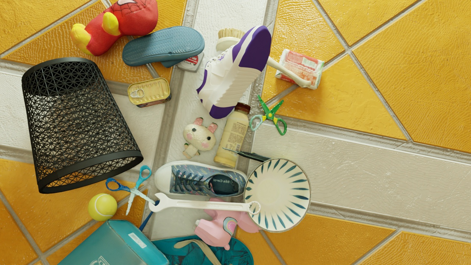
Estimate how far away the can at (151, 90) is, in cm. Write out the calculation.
Edge pixels: (128, 97), (170, 88)
Physical span across the view ~ 10.5 cm
Span in pixels = sqrt((170 - 128)**2 + (97 - 88)**2) = 43 px
Focal length ~ 340 px
Depth = focal length * physical span / span in pixels = 340 * 10.5 / 43 = 83.0 cm
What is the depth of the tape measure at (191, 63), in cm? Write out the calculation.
Edge pixels: (175, 65), (204, 53)
Physical span across the view ~ 7.9 cm
Span in pixels = sqrt((204 - 175)**2 + (65 - 53)**2) = 31 px
Depth = focal length * physical span / span in pixels = 340 * 7.9 / 31 = 86.6 cm
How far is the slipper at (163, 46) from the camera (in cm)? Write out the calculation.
Edge pixels: (124, 63), (202, 36)
Physical span across the view ~ 20.6 cm
Span in pixels = sqrt((202 - 124)**2 + (63 - 36)**2) = 83 px
Depth = focal length * physical span / span in pixels = 340 * 20.6 / 83 = 84.4 cm
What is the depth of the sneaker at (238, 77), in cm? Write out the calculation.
Edge pixels: (266, 27), (204, 107)
Physical span across the view ~ 24.6 cm
Span in pixels = sqrt((266 - 204)**2 + (107 - 27)**2) = 101 px
Depth = focal length * physical span / span in pixels = 340 * 24.6 / 101 = 82.8 cm
